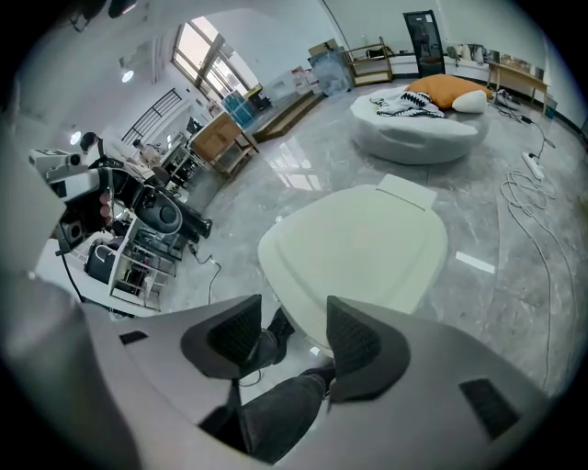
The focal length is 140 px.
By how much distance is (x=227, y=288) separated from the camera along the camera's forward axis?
0.89 metres

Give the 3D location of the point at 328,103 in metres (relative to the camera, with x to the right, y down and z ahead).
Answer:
(0.531, -2.041, 1.715)

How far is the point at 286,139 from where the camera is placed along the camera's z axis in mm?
1634

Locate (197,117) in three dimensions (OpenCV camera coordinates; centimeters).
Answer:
(-491.3, -584.2, 501.7)

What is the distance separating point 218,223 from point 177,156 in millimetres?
2689

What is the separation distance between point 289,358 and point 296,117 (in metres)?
2.62

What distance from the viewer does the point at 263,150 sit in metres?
1.84

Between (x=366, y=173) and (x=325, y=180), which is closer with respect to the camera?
(x=366, y=173)

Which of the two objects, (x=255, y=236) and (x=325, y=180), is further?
(x=255, y=236)

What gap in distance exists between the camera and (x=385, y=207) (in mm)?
204

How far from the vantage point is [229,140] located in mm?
1532

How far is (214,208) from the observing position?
1702mm

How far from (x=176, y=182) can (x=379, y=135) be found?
3.75 metres

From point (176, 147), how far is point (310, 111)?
2.71 metres

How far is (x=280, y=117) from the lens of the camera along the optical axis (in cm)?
190.5

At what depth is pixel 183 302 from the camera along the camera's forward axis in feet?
3.73

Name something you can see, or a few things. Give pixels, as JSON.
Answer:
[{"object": "lid", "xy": [358, 252]}]

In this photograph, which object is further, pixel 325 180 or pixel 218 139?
pixel 218 139
